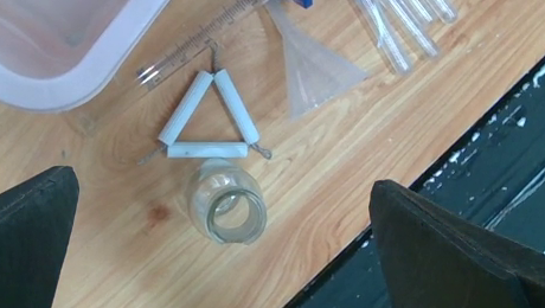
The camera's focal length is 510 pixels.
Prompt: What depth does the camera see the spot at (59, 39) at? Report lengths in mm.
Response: About 310 mm

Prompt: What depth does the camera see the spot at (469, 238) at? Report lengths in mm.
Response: About 101 mm

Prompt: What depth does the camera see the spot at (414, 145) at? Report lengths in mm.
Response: About 398 mm

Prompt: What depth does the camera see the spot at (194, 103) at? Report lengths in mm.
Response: About 335 mm

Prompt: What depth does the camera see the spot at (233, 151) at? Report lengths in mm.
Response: About 350 mm

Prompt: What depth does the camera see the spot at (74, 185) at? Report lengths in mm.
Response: About 144 mm

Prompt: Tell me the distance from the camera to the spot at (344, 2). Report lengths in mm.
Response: About 365 mm

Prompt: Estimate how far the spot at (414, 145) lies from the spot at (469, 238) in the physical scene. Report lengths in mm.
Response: About 306 mm

